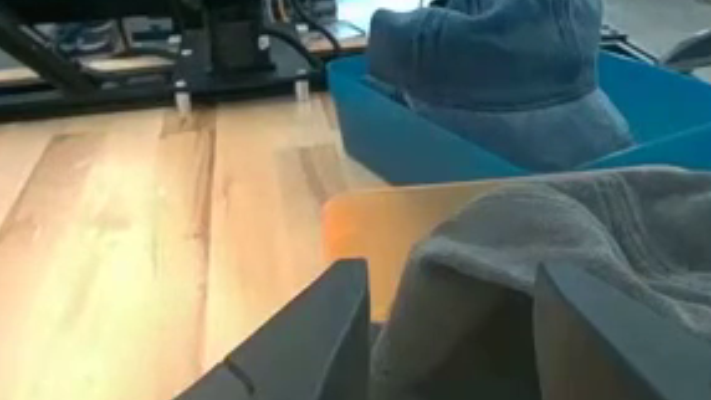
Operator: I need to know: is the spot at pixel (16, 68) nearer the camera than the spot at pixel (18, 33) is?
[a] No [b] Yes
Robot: a
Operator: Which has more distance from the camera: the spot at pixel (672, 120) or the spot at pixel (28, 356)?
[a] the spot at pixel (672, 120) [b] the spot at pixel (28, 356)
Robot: a
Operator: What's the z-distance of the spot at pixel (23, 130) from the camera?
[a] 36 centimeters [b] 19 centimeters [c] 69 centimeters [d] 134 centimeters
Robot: c
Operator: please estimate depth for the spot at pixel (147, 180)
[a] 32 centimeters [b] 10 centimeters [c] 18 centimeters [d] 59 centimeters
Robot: d
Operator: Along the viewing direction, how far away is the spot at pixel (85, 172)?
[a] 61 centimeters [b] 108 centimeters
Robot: a
